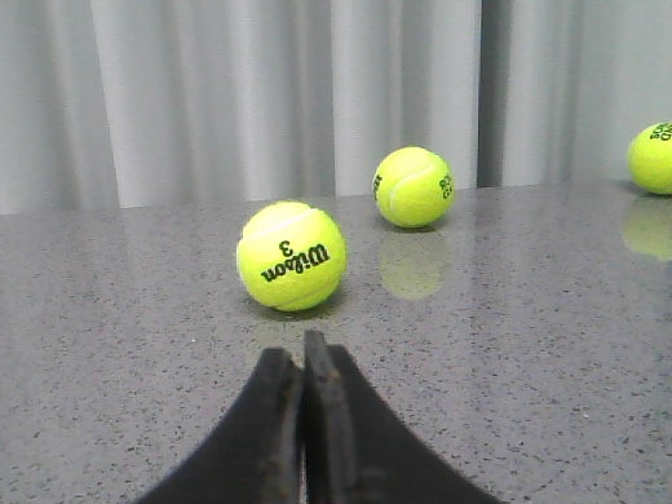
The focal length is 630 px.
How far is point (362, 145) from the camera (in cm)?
65.4
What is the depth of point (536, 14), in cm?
61.0
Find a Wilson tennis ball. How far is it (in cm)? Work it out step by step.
Pixel: (412, 188)
Edges: (414, 146), (414, 226)
Size in the image = 226 - 146 = 80 px
Actual size ≈ 6.7 cm
Distance from the camera = focal length * actual size / size in the image = 630 * 6.7 / 80 = 52.8 cm
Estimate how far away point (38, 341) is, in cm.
38.1
